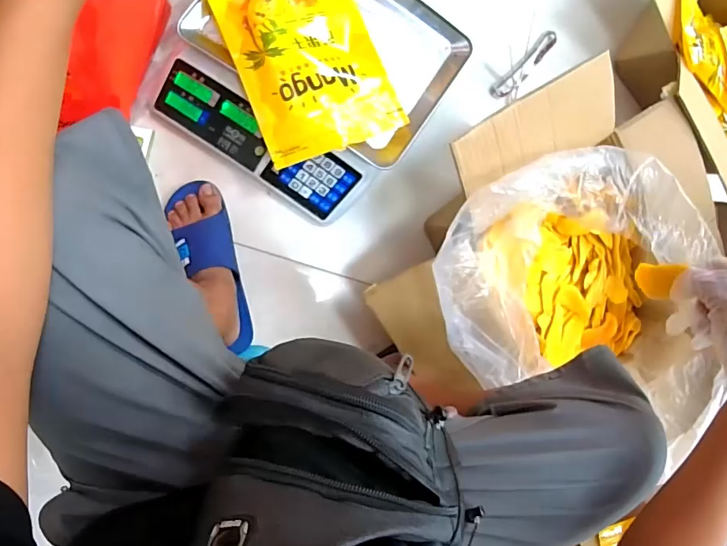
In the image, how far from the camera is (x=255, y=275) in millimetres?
690

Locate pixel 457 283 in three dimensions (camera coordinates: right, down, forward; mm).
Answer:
(115, 12, 591)

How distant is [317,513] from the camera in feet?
0.592

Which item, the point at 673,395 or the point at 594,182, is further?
the point at 673,395

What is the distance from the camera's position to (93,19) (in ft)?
1.353

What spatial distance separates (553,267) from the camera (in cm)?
69.8

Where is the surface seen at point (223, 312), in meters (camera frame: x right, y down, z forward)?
(-0.171, 0.047, 0.581)

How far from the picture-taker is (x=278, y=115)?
536 millimetres

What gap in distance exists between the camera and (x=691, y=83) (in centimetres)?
60.8

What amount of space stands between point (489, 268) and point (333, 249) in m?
0.241

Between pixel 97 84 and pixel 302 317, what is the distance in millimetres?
437

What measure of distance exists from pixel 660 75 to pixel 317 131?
695mm

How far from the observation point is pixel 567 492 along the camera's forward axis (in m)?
0.369

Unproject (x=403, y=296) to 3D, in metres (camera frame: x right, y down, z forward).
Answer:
(0.051, 0.029, 0.618)

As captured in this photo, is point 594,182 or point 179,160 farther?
point 179,160

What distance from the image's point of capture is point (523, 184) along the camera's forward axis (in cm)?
50.0

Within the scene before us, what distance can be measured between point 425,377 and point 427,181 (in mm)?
296

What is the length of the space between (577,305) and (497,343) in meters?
0.218

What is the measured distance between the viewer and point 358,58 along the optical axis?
1.806 feet

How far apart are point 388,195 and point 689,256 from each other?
1.472 ft
